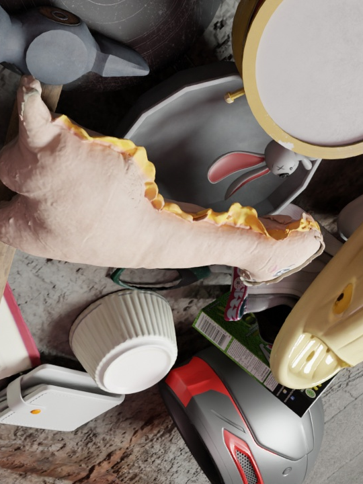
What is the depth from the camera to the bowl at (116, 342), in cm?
65.3
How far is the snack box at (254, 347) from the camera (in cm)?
66.3
